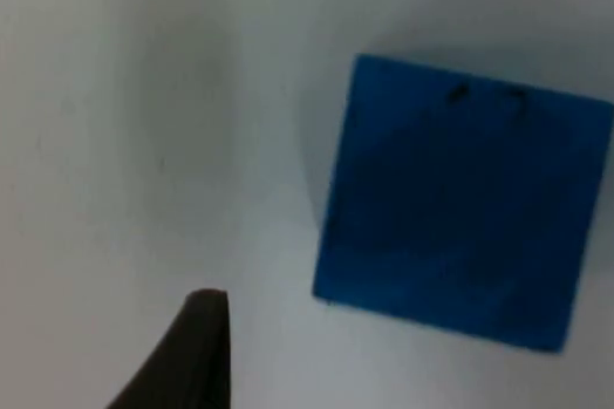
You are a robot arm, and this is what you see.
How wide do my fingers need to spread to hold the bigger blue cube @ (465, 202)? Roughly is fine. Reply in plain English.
Probably around 45 mm.
